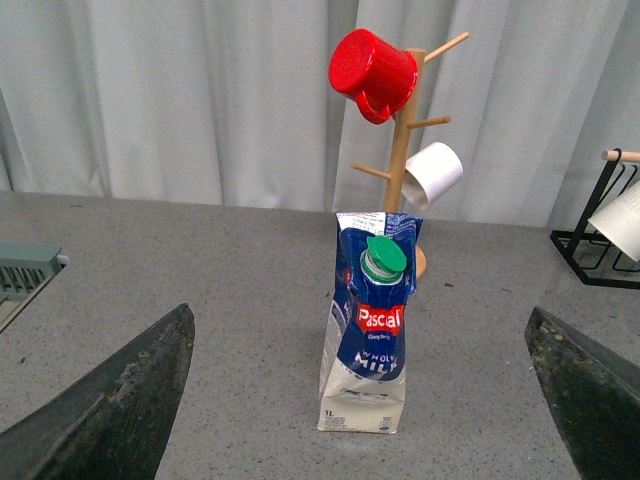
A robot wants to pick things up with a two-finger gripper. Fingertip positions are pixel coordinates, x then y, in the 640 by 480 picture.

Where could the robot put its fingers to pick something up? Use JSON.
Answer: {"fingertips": [[320, 268], [430, 288]]}

